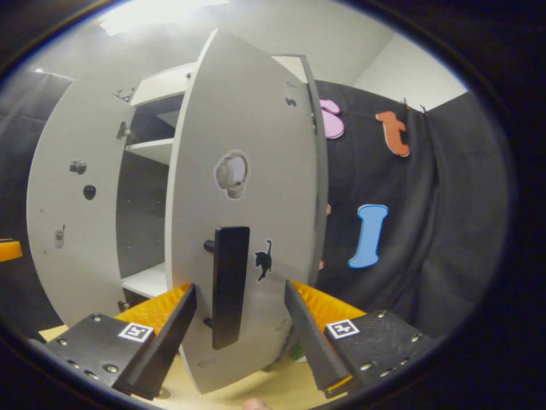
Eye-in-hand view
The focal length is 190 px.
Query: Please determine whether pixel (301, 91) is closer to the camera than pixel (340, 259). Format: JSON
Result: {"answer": true}
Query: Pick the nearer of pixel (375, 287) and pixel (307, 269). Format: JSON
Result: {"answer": "pixel (307, 269)"}
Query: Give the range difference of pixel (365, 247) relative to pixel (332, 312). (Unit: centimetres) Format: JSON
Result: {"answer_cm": 56.3}
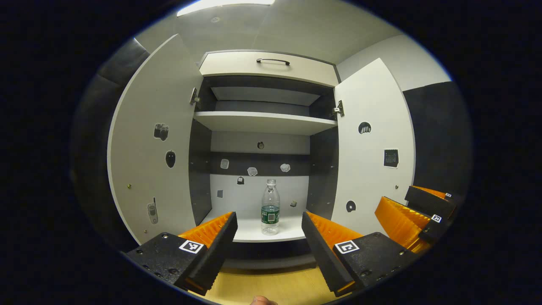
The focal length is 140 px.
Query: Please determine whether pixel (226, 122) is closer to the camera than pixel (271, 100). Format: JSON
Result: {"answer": true}
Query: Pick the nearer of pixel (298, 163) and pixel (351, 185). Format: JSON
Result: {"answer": "pixel (351, 185)"}
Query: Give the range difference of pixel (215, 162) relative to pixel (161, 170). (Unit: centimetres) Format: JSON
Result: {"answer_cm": 40.7}
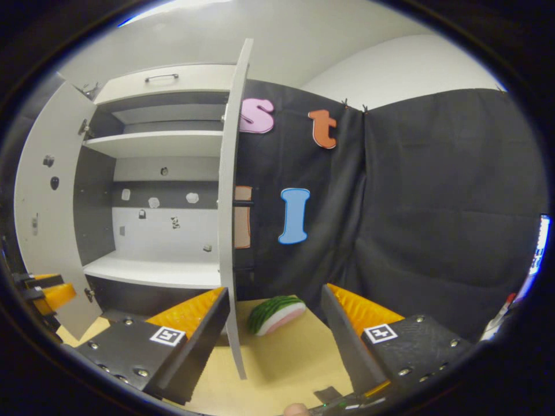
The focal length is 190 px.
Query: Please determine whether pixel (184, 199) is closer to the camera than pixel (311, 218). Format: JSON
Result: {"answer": true}
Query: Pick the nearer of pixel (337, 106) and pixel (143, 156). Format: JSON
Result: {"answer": "pixel (143, 156)"}
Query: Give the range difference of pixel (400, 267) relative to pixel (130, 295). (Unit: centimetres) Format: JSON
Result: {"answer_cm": 18.4}
